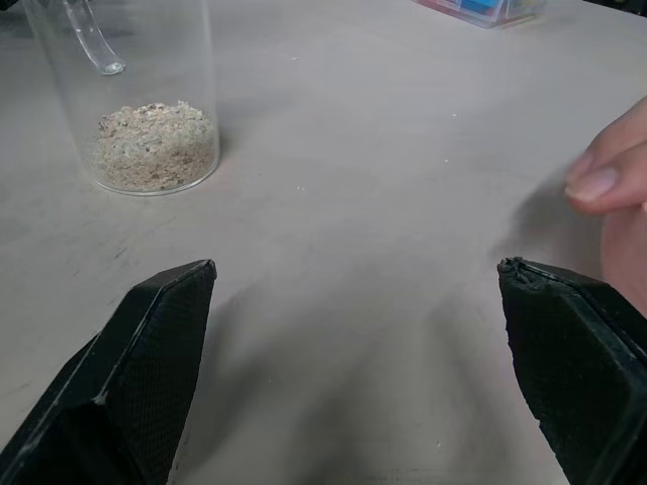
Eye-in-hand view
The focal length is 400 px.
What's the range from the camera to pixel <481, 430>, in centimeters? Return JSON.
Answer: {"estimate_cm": 11.3}
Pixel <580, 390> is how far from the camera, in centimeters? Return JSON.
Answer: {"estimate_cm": 6.7}
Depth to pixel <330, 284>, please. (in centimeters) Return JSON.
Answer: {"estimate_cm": 14.8}
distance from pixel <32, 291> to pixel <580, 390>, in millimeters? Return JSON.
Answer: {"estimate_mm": 154}
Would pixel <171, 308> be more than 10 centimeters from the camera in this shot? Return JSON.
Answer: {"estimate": false}
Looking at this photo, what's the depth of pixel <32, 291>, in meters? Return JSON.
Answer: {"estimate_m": 0.132}
